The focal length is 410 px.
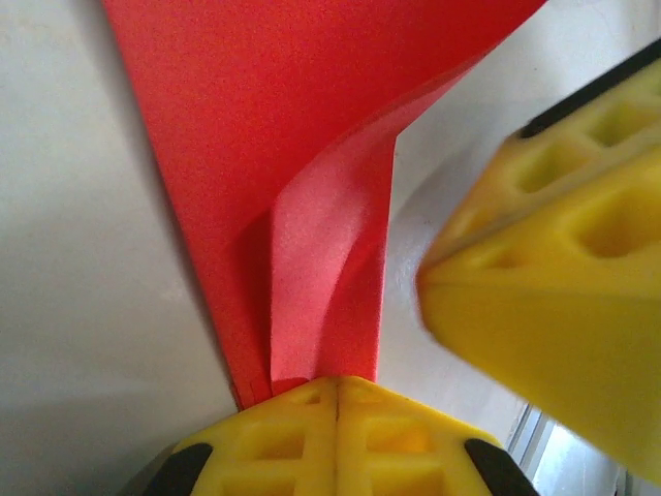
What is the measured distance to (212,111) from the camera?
63 millimetres

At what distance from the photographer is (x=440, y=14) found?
0.097m

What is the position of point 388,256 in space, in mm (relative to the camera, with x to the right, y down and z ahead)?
(15, 2, 105)

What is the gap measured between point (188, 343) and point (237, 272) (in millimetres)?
14

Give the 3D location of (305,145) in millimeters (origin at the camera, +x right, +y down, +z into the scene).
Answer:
(-5, -19, 77)

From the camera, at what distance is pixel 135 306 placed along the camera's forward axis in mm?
61

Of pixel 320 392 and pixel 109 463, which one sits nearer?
pixel 109 463

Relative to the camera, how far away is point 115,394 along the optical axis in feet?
0.199

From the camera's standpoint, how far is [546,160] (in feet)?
0.225

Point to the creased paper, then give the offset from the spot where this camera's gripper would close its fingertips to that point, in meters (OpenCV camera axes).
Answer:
(290, 155), offset (-0.009, -0.052, -0.019)

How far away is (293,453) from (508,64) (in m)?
0.138

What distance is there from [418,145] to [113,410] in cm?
8.9

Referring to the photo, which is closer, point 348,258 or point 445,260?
point 445,260

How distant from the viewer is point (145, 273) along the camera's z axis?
0.061 m

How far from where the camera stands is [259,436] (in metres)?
0.071

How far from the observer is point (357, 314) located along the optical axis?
0.095m
